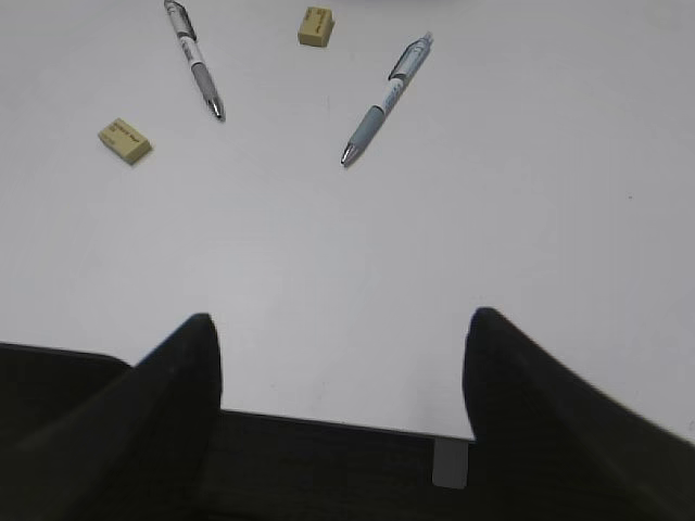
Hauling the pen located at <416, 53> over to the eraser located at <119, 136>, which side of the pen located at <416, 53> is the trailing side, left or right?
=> right
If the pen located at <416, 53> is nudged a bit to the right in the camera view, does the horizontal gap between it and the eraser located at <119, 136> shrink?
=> no
